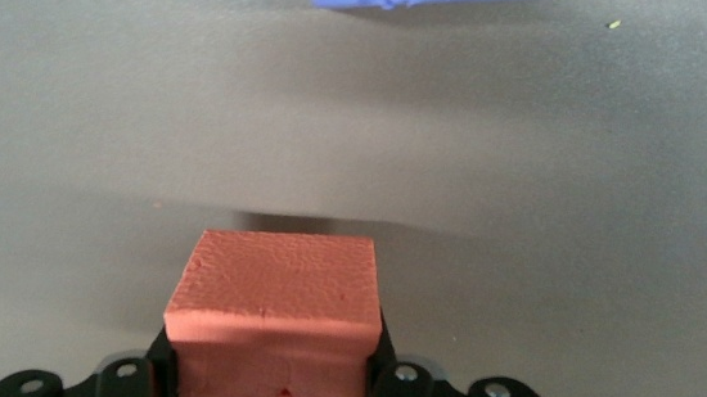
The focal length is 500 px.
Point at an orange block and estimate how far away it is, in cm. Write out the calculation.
Position in the image: (273, 314)
Opposite edges: (175, 346), (374, 346)
Apparent size = 374 - 175 = 199 px
Physical size: about 5.2 cm
Distance from the camera = focal length * physical size / apparent size = 500 * 5.2 / 199 = 13.1 cm
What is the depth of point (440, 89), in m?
0.184
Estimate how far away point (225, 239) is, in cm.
17.1
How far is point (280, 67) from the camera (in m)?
0.187
